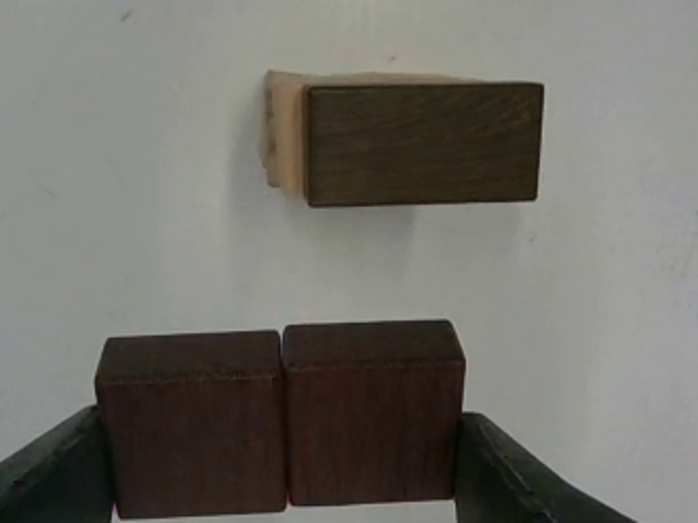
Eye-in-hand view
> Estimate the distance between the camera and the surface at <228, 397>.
5.1in.
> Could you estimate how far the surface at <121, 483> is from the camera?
5.3in.
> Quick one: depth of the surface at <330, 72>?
11.3in.
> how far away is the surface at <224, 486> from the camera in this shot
5.3in.
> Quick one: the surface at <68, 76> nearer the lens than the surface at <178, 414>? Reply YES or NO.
NO.
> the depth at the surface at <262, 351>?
5.3in.
